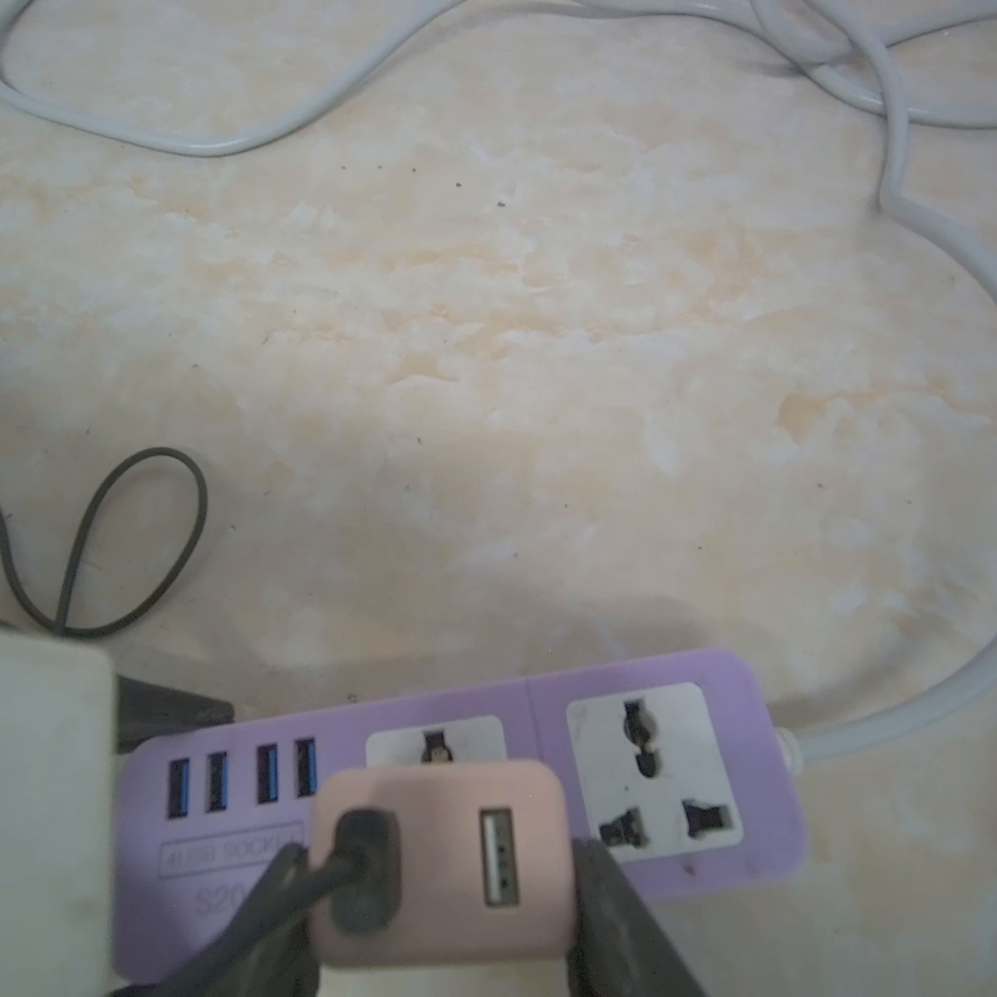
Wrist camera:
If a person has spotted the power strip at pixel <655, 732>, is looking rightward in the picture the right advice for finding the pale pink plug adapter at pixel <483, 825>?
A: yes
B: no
B
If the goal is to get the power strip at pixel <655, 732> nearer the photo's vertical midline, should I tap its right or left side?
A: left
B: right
B
